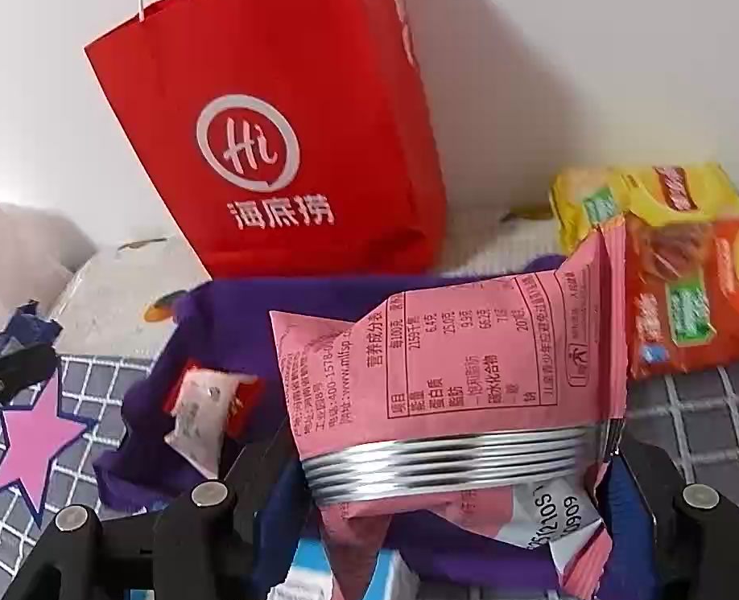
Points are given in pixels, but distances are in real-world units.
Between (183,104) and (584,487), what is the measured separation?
0.35 metres

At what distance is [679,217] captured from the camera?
32.9 cm

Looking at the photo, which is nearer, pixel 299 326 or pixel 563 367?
pixel 563 367

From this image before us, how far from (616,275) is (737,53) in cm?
41.5

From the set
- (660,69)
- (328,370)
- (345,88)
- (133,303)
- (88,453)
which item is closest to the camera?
(328,370)

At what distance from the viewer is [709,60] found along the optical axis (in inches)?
12.82

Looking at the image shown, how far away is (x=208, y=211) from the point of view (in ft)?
1.35

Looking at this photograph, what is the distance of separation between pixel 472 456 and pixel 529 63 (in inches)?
15.47

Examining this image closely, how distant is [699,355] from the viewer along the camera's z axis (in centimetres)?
26.7

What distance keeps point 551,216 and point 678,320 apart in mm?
193

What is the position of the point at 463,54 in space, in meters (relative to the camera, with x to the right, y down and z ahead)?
(0.075, -0.212, 0.383)

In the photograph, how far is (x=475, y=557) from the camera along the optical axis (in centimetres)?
22.1

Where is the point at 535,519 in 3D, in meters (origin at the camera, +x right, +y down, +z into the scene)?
(0.030, 0.042, 0.084)

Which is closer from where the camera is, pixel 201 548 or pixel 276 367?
pixel 201 548

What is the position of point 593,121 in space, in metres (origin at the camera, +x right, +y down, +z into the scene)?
(0.202, -0.165, 0.399)

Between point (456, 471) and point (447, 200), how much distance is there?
43.1 centimetres

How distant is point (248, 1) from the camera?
0.26 metres

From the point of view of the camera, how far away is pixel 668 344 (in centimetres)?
27.3

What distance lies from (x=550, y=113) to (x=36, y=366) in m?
0.44

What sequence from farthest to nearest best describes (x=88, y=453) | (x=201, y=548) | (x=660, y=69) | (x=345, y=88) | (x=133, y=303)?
(x=133, y=303) > (x=88, y=453) > (x=660, y=69) > (x=345, y=88) > (x=201, y=548)

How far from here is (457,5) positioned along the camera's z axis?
351 millimetres

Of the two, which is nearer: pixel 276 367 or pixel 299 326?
pixel 299 326

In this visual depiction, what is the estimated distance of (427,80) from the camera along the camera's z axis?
40.7 cm
